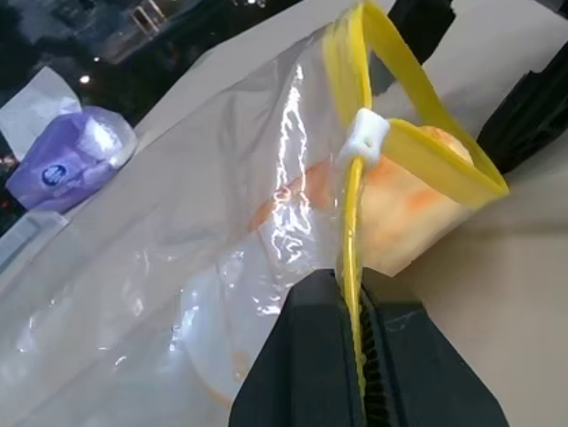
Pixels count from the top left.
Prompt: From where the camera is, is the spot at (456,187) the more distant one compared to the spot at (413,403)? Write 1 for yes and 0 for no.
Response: 1

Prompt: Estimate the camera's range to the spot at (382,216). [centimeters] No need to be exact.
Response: 14

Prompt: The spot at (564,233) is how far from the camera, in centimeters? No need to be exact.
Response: 16

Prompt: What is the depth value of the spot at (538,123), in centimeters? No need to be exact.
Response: 18

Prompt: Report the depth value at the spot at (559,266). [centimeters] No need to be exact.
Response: 16

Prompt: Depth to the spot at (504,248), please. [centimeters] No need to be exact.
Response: 17

